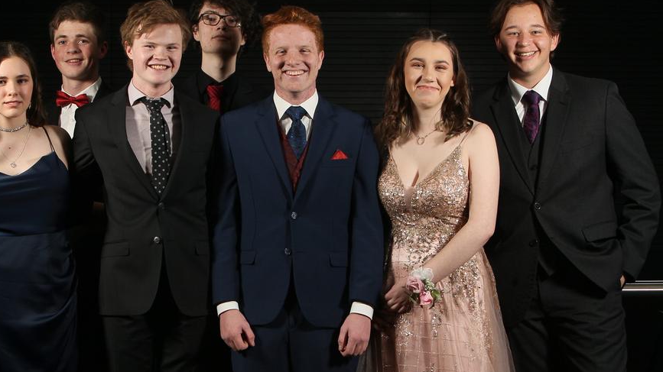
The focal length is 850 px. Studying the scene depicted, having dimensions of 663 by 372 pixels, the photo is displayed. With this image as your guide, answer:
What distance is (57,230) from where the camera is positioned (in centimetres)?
275

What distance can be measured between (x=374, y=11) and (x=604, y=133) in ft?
9.93

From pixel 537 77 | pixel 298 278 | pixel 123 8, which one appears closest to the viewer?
pixel 298 278

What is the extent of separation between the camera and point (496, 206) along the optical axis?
9.19 feet

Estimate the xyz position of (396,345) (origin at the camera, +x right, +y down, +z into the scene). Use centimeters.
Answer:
(21, 51, 274)

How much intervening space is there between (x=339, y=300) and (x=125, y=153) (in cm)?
84

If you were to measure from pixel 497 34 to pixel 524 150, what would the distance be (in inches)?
17.7

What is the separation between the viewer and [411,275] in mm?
2644

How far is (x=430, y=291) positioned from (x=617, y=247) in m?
0.81

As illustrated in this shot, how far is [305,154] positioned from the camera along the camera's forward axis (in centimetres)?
270

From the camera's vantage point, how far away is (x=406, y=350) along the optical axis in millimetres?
2724

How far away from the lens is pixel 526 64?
3.07 m

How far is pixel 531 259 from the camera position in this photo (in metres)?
2.96

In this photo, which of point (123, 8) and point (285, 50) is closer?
point (285, 50)

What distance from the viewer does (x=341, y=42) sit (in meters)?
5.86

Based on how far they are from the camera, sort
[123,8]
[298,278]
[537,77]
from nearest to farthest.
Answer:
[298,278], [537,77], [123,8]

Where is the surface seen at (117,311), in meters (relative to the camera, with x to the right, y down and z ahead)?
(-0.69, 0.40, 2.68)

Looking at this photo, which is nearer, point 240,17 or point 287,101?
point 287,101

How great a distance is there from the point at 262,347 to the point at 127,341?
0.46 m

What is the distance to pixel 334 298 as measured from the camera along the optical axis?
8.62ft

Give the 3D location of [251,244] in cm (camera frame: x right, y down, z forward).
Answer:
(-25, 18, 266)

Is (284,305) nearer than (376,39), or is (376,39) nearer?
(284,305)

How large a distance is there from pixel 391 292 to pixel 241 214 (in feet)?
1.77
